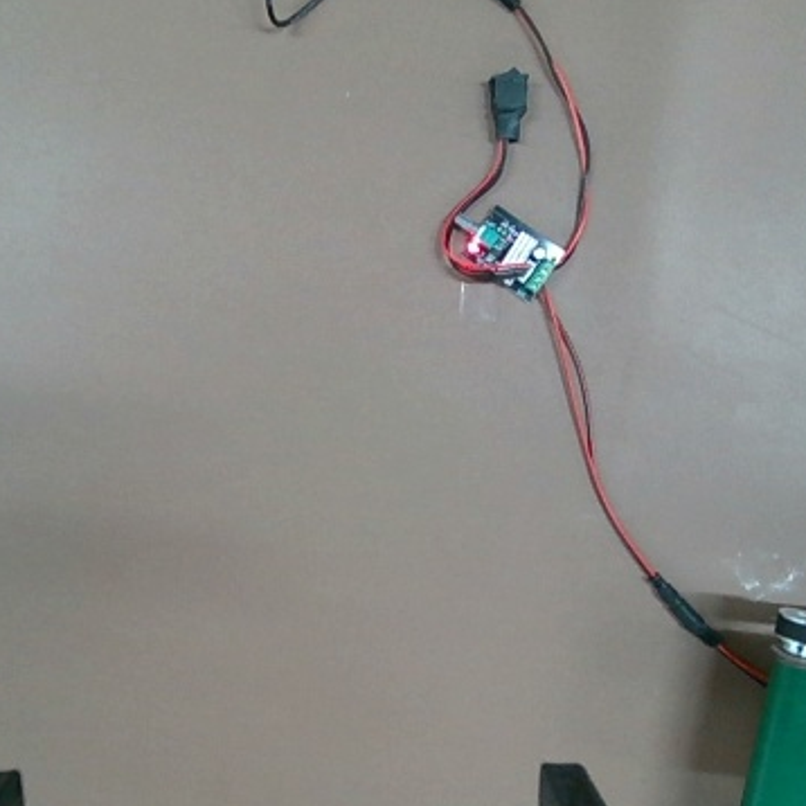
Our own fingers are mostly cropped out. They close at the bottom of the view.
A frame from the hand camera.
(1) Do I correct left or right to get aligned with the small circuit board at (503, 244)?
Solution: Right
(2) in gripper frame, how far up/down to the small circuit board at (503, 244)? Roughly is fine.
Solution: Up by 6 inches
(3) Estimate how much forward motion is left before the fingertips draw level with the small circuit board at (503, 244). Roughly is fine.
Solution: 14 inches
